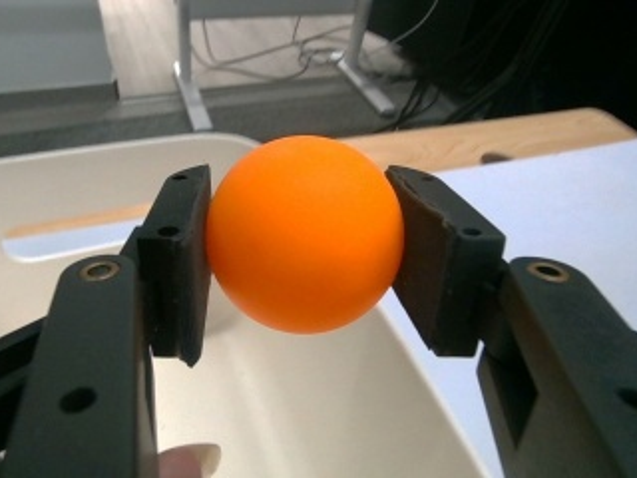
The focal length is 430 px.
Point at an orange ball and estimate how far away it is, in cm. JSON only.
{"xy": [303, 222], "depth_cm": 9.1}
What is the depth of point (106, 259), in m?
0.078
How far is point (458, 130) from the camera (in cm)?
56.1
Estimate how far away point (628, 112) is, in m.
1.265
